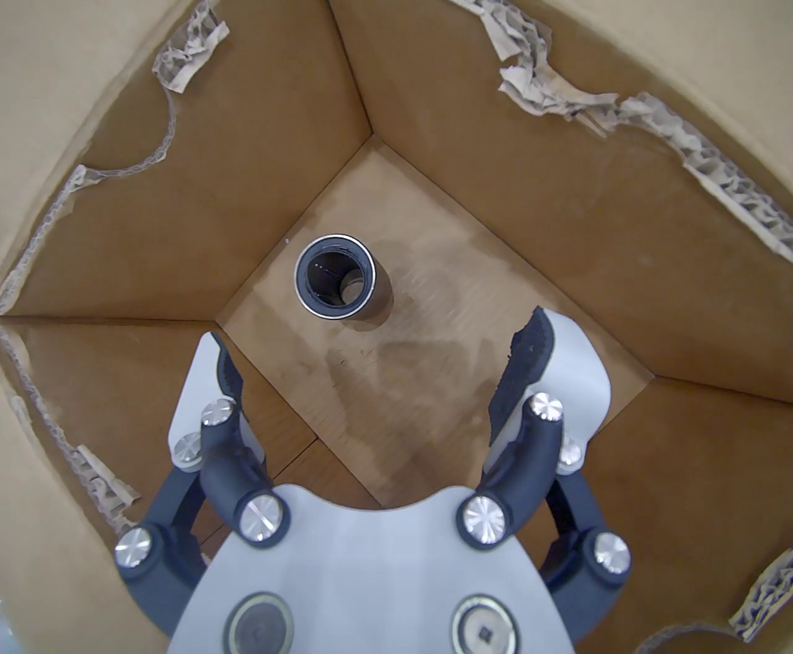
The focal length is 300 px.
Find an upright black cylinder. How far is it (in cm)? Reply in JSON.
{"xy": [336, 286], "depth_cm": 22.6}
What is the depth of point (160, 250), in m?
0.17
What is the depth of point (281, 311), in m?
0.25
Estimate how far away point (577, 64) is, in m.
0.08
